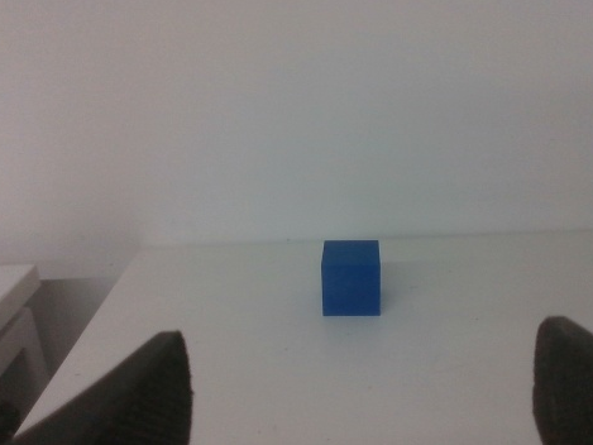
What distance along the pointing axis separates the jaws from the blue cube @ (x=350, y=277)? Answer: ~13.3 in
